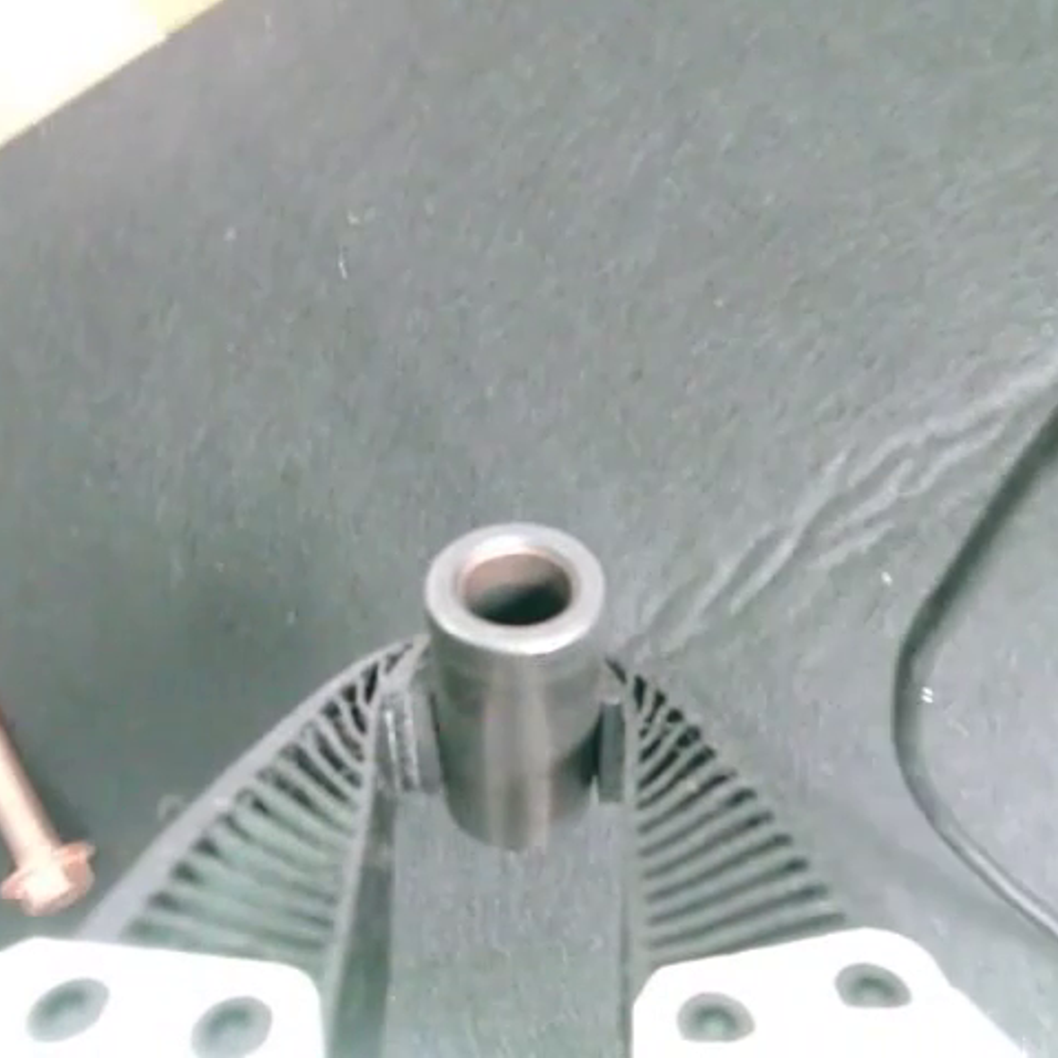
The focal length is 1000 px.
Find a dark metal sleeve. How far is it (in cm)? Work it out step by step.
Pixel: (513, 599)
Edge pixels: (434, 685), (599, 685)
Size in pixels = 599 − 434 = 165 px
True size ≈ 1.8 cm
Depth = focal length × true size / size in pixels = 1000 × 1.8 / 165 = 10.9 cm
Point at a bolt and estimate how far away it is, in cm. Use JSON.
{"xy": [51, 875], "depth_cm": 22.1}
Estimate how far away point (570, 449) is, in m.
0.225
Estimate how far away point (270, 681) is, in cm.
23.2
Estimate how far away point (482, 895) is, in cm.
22.0
